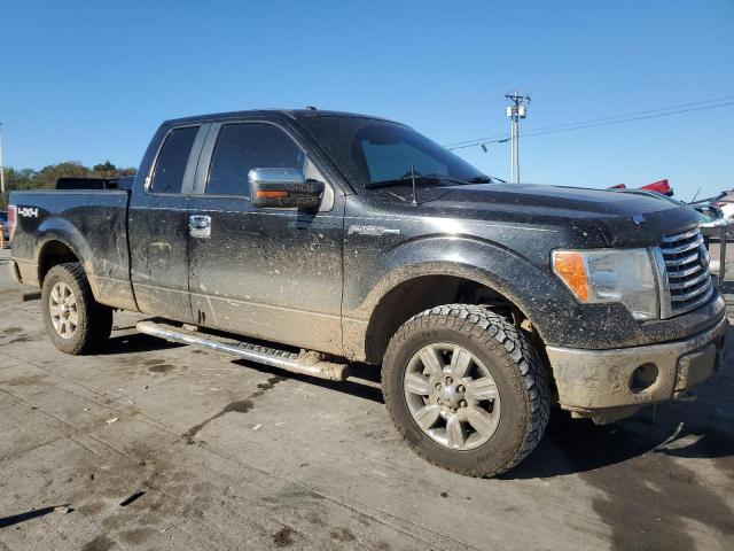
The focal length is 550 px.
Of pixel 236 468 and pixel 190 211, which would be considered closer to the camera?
pixel 236 468

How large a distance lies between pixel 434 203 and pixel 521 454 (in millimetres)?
1347

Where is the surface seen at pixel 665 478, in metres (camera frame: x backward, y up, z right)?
(-2.81, -1.03, 1.52)

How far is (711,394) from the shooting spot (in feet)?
13.0

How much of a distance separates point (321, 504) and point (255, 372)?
2.13 metres

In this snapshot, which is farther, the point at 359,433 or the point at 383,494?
the point at 359,433

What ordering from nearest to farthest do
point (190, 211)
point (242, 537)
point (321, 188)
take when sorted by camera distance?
point (242, 537), point (321, 188), point (190, 211)

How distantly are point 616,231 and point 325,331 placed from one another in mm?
1702

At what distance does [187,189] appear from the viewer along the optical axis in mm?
4090

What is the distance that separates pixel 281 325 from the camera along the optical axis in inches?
139

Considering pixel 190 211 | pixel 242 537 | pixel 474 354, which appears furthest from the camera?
pixel 190 211

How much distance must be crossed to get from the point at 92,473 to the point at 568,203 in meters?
2.78

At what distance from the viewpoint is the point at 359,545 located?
2.25 m

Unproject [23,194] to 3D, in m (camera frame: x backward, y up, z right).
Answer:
(-5.36, 0.78, -3.33)

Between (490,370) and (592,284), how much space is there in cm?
62

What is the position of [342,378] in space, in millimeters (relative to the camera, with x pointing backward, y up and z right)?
(-3326, -618, -148)

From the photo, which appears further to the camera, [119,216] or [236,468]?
[119,216]

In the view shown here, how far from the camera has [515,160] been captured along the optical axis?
142 feet

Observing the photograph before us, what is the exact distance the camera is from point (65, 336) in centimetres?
512

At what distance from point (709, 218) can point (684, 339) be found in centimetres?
590

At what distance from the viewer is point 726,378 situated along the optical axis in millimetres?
4254

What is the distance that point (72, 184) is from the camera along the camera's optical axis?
20.6ft

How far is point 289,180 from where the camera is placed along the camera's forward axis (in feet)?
10.3
